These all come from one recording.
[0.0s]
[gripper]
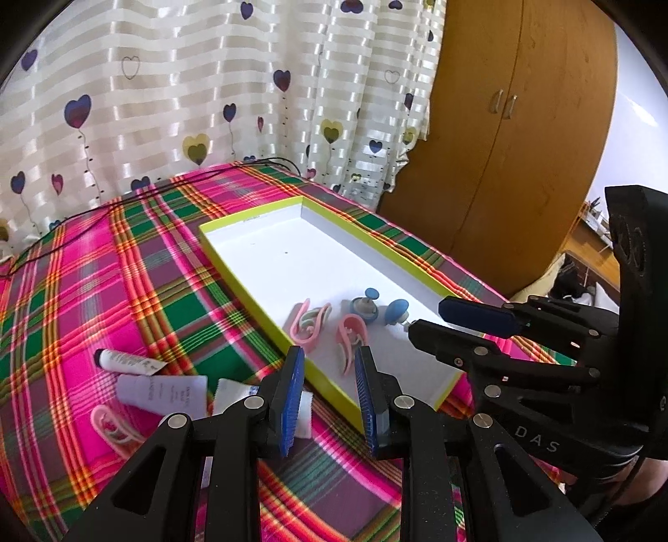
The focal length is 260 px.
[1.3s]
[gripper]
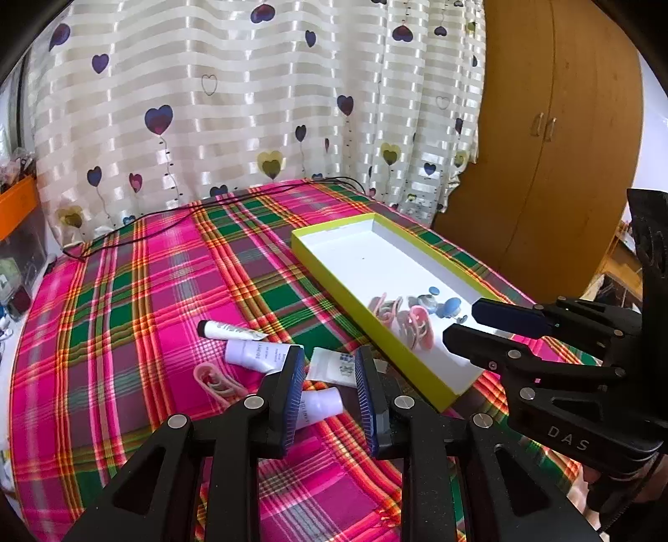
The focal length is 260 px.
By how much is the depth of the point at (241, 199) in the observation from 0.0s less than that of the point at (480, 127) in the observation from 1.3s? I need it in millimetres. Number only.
397
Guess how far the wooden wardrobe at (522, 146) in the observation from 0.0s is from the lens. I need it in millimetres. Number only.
616
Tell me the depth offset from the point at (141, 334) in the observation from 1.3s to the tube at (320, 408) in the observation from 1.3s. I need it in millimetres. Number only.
-52
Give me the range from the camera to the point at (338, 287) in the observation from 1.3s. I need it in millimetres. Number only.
273
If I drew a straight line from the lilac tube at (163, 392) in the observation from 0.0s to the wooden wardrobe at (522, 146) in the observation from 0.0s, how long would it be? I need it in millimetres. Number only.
1079
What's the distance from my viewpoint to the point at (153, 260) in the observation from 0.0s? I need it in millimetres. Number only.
251
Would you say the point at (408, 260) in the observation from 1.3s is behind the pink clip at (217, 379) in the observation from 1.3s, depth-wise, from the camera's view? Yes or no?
yes
